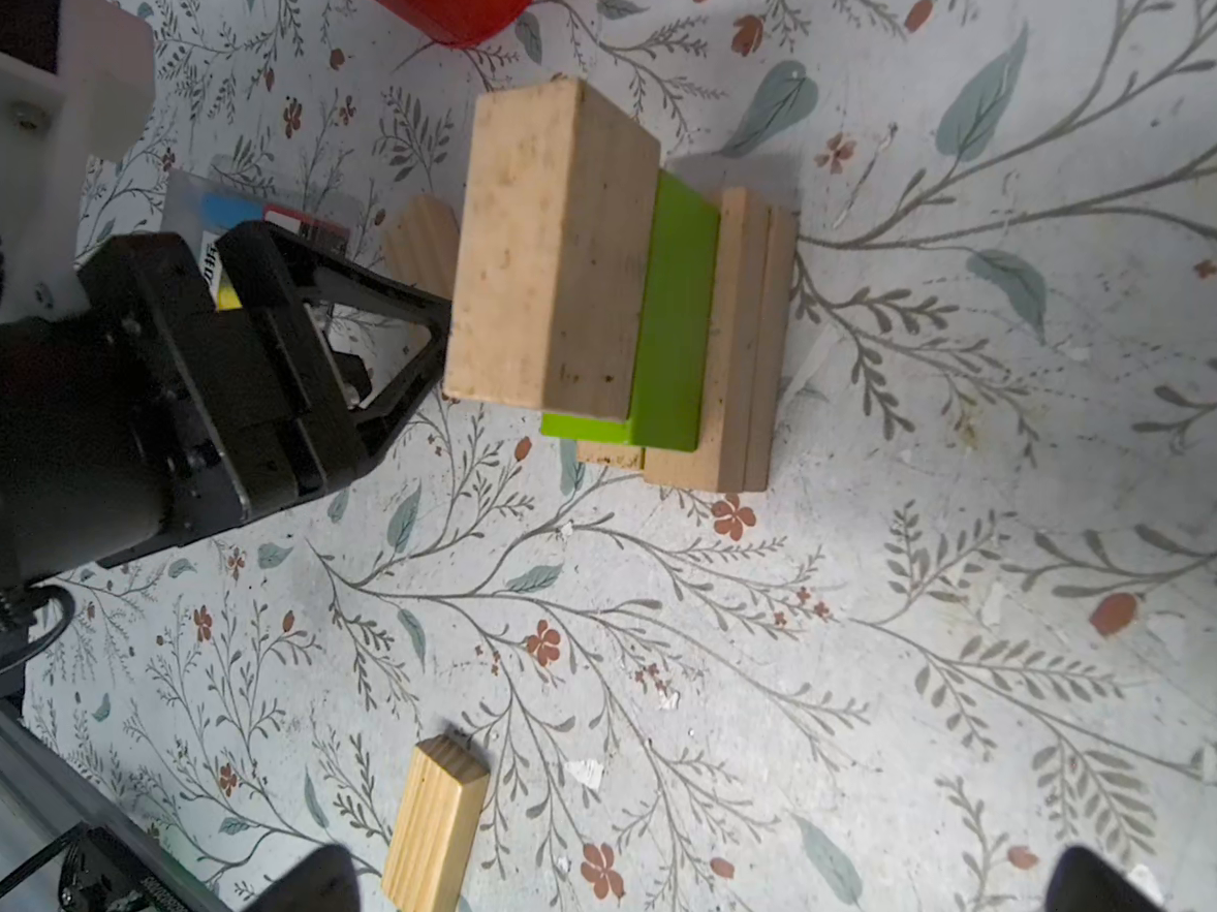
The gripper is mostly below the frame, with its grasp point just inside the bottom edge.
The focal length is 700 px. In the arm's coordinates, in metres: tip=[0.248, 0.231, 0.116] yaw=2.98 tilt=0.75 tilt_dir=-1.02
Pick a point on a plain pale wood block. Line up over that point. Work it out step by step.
Plain pale wood block: at (446, 784)
Going straight down, the gripper lands at: (904, 715)
Error right in the image ≈ -0.164 m
Error up in the image ≈ -0.040 m
Image right, in the arm's axes = (cos(yaw), sin(yaw)) = (cos(2.98), sin(2.98)) = (-0.987, 0.161)
Image up, in the arm's axes = (-sin(yaw), cos(yaw)) = (-0.161, -0.987)
Move = error right · image right + error up · image up = -0.164 · (-0.987, 0.161) + (-0.040) · (-0.161, -0.987) = (0.168, 0.013) m
Target = tip + move = (0.248, 0.231) + (0.168, 0.013) = (0.416, 0.244) m
Length of the move = √(0.168² + 0.013²) = 0.169 m
Lined up to begin with (within 0.02 m)? 0.169 ≥ 0.02, so no
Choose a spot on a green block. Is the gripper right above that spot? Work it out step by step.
Green block: at (667, 388)
Going straight down, the gripper lands at: (904, 715)
Error right in the image ≈ -0.044 m
Error up in the image ≈ 0.079 m
Image right, in the arm's axes = (cos(yaw), sin(yaw)) = (cos(2.98), sin(2.98)) = (-0.987, 0.161)
Image up, in the arm's axes = (-sin(yaw), cos(yaw)) = (-0.161, -0.987)
Move = error right · image right + error up · image up = -0.044 · (-0.987, 0.161) + 0.079 · (-0.161, -0.987) = (0.031, -0.085) m
Target = tip + move = (0.248, 0.231) + (0.031, -0.085) = (0.279, 0.146) m
Length of the move = √(0.031² + (-0.085)²) = 0.090 m
Lined up (within 0.02 m)? 0.090 ≥ 0.02, so no
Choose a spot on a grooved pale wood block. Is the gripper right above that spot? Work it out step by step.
Grooved pale wood block: at (715, 466)
Going straight down, the gripper lands at: (904, 715)
Error right in the image ≈ -0.039 m
Error up in the image ≈ 0.061 m
Image right, in the arm's axes = (cos(yaw), sin(yaw)) = (cos(2.98), sin(2.98)) = (-0.987, 0.161)
Image up, in the arm's axes = (-sin(yaw), cos(yaw)) = (-0.161, -0.987)
Move = error right · image right + error up · image up = -0.039 · (-0.987, 0.161) + 0.061 · (-0.161, -0.987) = (0.029, -0.066) m
Target = tip + move = (0.248, 0.231) + (0.029, -0.066) = (0.277, 0.165) m
Length of the move = √(0.029² + (-0.066)²) = 0.072 m
Lined up (within 0.02 m)? 0.072 ≥ 0.02, so no
